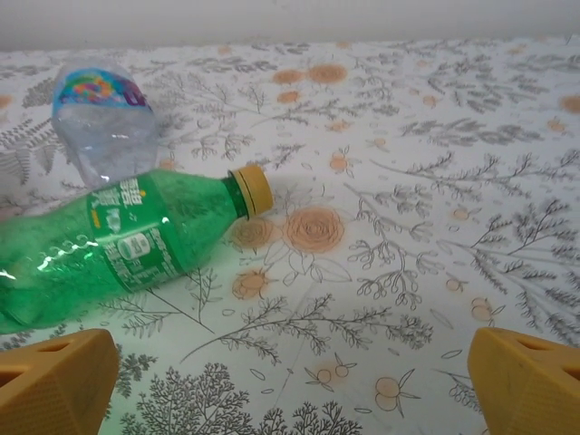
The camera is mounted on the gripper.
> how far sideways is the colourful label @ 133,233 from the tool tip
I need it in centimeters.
Left by 7.8 cm.
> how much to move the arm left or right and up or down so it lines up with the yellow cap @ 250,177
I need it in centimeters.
Left by 2.4 cm / up by 0.0 cm.
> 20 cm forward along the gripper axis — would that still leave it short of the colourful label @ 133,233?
No.
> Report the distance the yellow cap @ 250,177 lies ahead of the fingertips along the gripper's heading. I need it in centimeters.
Around 12.9 cm.
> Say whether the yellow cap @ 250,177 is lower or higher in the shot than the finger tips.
Higher.
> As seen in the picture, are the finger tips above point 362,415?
Yes.
